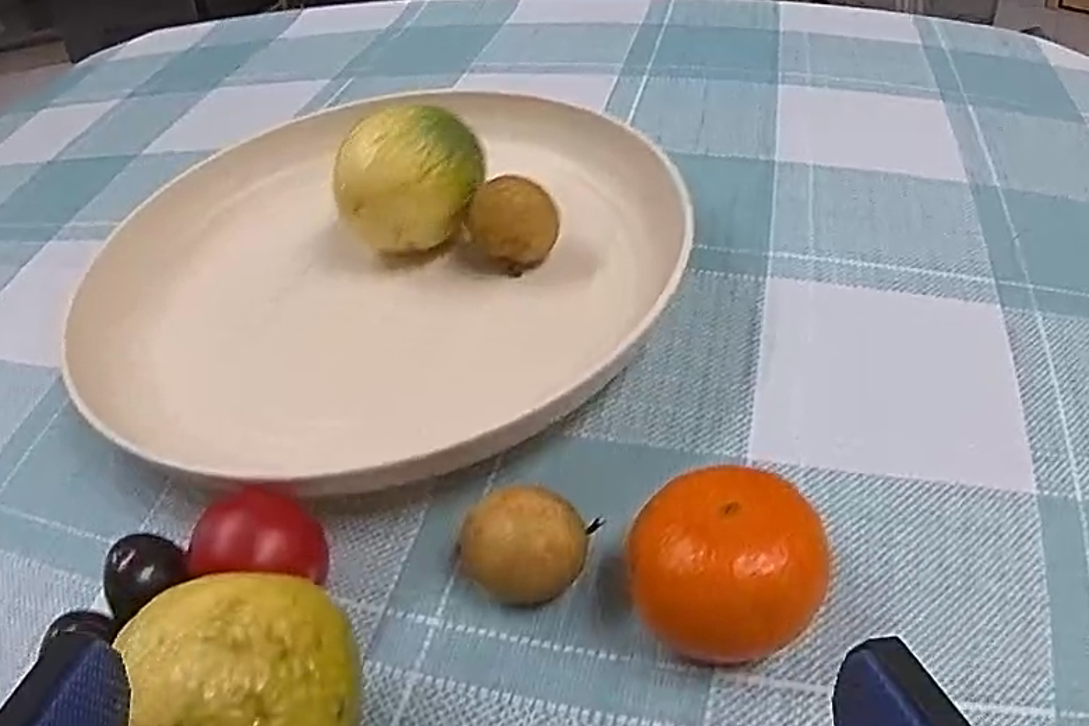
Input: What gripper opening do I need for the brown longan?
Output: 2.9 cm
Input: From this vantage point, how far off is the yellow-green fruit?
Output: 27.0 cm
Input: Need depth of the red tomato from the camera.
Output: 19.1 cm
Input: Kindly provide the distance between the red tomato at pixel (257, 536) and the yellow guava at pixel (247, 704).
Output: 5.4 cm
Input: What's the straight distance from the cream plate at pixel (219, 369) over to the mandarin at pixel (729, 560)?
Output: 18.2 cm
